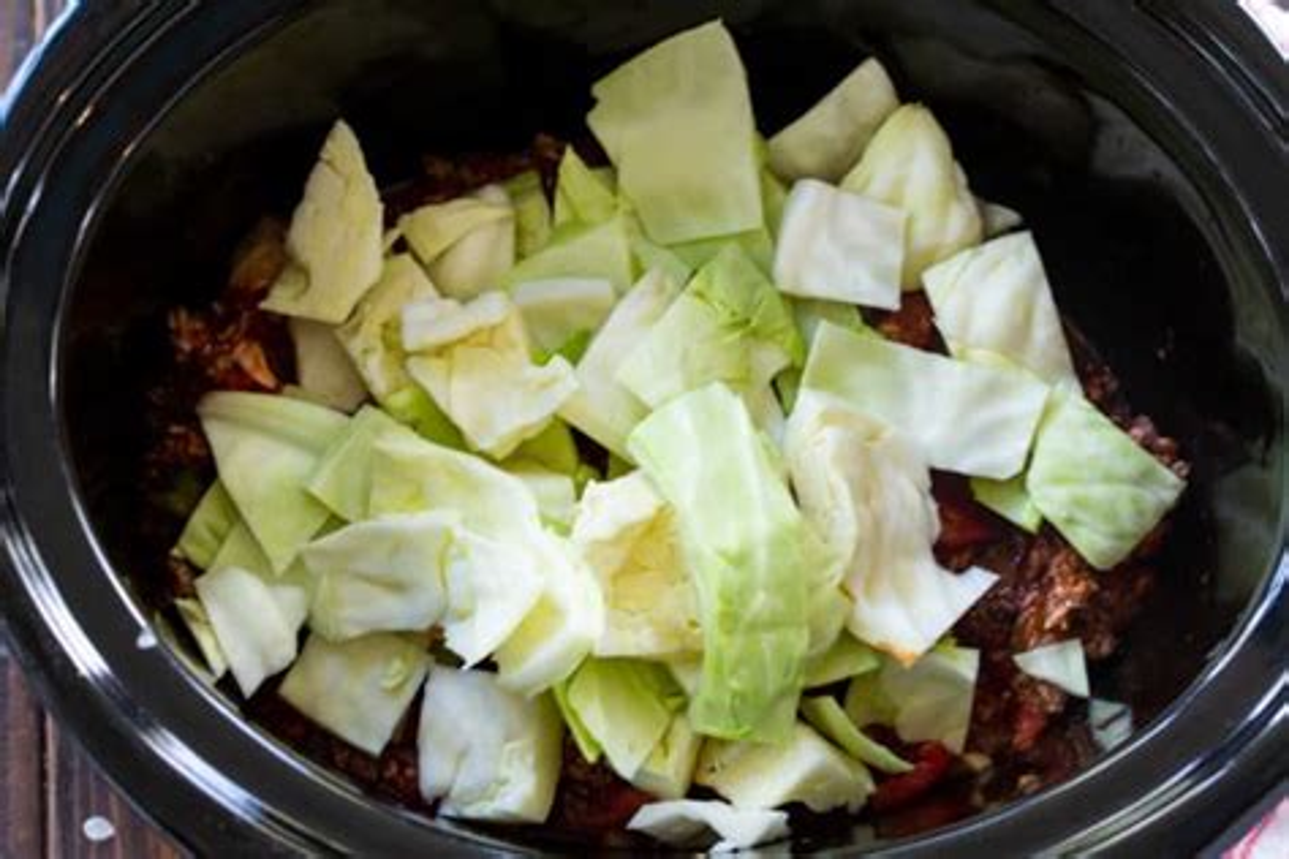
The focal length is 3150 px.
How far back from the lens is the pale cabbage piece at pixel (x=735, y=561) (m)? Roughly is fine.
roughly 0.69 m
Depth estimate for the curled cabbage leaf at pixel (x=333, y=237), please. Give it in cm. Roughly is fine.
roughly 74 cm
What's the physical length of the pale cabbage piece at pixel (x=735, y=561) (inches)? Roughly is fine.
roughly 3 in
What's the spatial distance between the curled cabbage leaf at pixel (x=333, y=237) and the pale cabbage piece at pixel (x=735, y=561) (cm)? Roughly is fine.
roughly 13 cm
